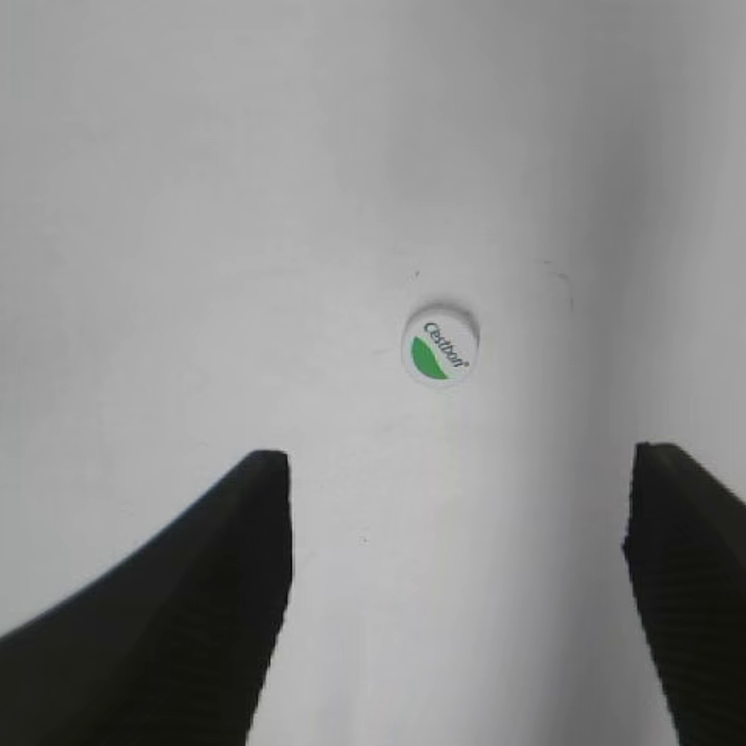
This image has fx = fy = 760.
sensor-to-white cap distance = 29cm
